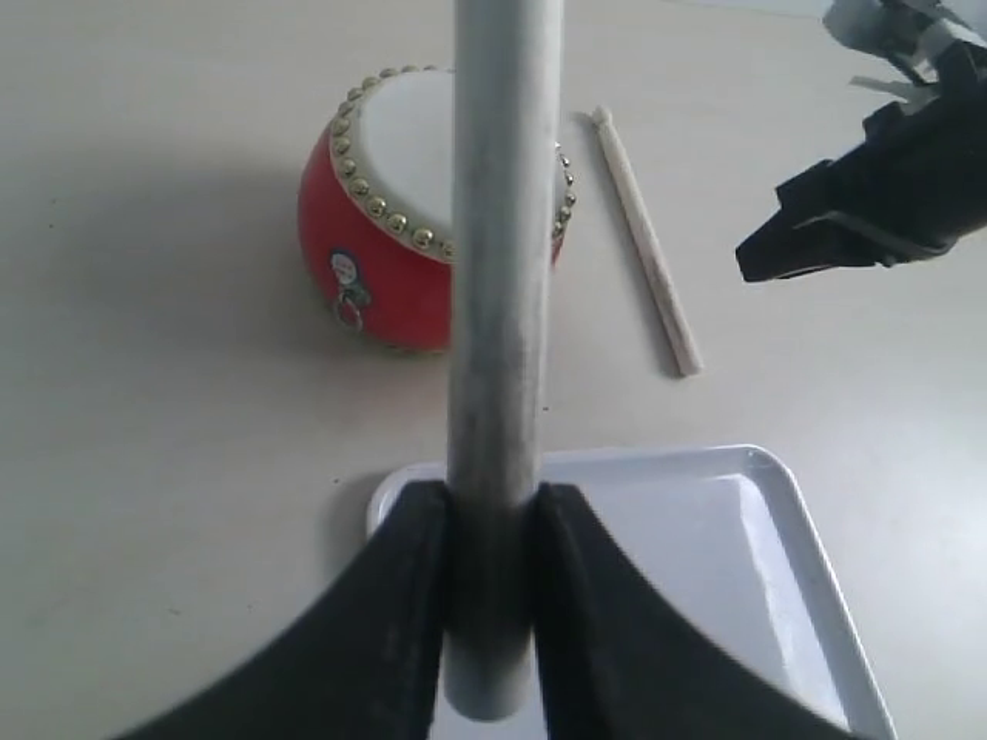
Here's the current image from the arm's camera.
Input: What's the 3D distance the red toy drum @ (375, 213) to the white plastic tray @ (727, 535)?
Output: Approximately 26.6 centimeters
